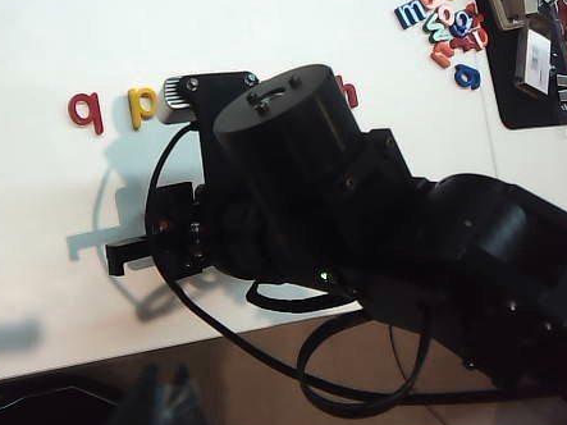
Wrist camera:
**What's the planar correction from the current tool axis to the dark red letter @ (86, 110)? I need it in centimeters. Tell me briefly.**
Shift 9.6cm to the left and 10.6cm down.

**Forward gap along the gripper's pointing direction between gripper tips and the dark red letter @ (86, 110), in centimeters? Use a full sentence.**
Ignoring sideways offset, the dark red letter @ (86, 110) is ahead of the fingertips along the tool axis by 33.7cm.

